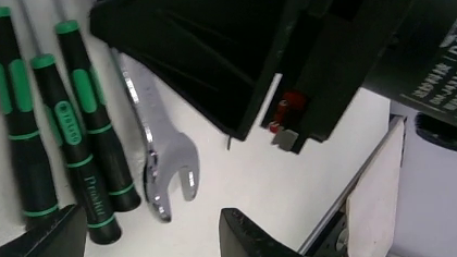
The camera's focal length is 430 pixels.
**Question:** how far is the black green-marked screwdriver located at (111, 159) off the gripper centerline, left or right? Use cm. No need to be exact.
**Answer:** Left by 2 cm.

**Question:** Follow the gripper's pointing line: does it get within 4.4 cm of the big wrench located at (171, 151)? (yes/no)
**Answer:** No.

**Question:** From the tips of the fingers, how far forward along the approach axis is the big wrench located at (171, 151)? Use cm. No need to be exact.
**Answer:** 8 cm.

